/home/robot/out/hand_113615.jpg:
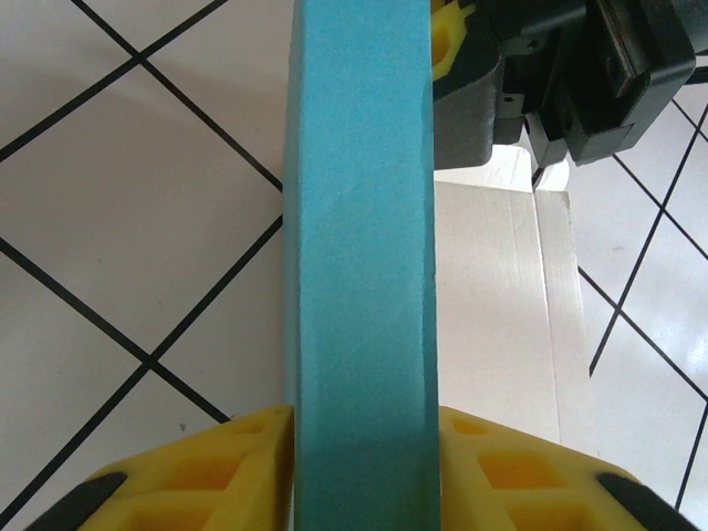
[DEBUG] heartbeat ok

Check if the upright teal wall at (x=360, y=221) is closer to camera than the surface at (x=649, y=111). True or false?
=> true
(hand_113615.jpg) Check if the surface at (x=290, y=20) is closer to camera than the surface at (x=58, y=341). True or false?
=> false
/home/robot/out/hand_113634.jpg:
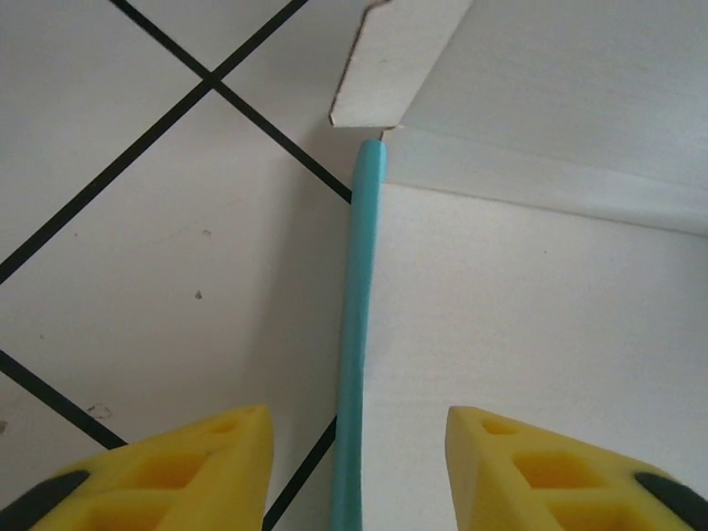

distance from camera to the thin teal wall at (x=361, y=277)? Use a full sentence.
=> The thin teal wall at (x=361, y=277) lies at roughly 0.135 meters from the camera.
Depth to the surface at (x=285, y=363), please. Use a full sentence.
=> The surface at (x=285, y=363) has a depth from the camera of 0.132 meters.
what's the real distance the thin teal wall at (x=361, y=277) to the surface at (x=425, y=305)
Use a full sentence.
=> The surface at (x=425, y=305) lies at a distance from the thin teal wall at (x=361, y=277) of about 0.026 meters.
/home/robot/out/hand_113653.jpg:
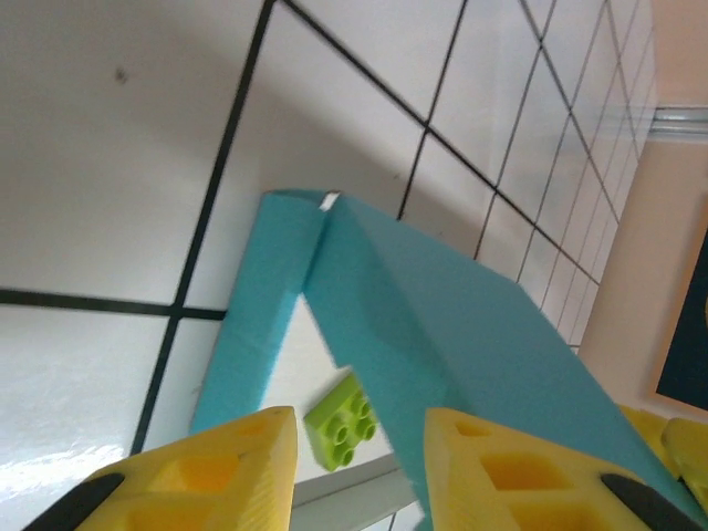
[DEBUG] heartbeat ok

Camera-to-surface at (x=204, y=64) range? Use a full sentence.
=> In this image, the depth of the surface at (x=204, y=64) is roughly 0.118 meters.
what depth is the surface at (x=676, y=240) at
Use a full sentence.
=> The z-distance from the camera to the surface at (x=676, y=240) is 0.663 meters.
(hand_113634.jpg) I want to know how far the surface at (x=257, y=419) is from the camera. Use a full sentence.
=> The distance between the camera and the surface at (x=257, y=419) comes out to 0.082 meters.
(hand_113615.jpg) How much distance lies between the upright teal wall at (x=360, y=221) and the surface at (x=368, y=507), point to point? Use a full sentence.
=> The Euclidean distance from the upright teal wall at (x=360, y=221) to the surface at (x=368, y=507) measures 0.047 meters.
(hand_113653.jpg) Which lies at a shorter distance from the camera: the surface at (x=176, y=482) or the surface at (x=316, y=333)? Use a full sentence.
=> Between the surface at (x=176, y=482) and the surface at (x=316, y=333), the one more in the foreground is the surface at (x=176, y=482).
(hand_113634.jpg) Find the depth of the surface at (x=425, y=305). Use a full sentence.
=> From the look of it, the surface at (x=425, y=305) is 0.147 meters from the camera.
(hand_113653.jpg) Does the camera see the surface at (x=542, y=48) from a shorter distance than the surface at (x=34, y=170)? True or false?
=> false
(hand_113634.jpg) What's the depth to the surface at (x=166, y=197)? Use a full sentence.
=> From the look of it, the surface at (x=166, y=197) is 0.131 meters from the camera.
